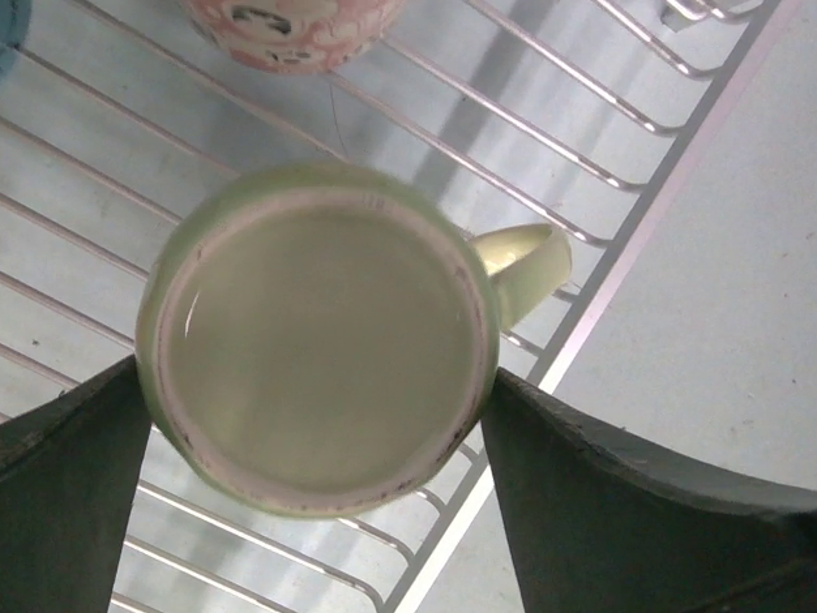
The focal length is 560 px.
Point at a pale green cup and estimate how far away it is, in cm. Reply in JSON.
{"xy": [328, 309], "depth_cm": 12.0}
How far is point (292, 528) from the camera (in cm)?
26.8
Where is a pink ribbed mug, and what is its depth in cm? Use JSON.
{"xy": [282, 35], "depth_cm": 15.3}
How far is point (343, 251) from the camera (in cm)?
11.6
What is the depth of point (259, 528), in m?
0.27
